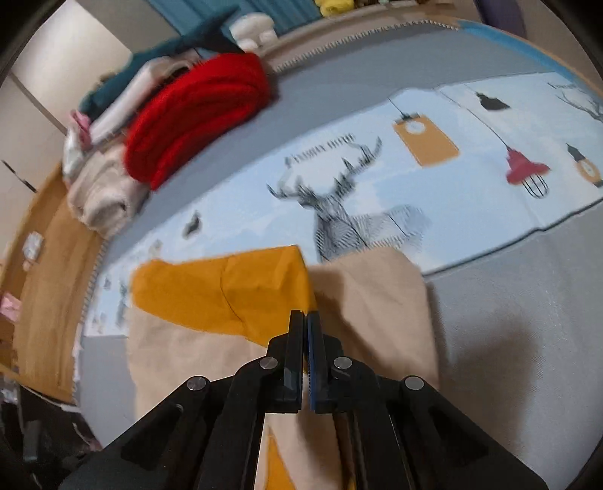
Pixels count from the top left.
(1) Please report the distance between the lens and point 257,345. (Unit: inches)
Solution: 5.7
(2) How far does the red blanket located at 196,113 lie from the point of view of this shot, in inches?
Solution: 20.8
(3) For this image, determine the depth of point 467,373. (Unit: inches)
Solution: 4.8
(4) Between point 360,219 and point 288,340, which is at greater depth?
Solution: point 360,219
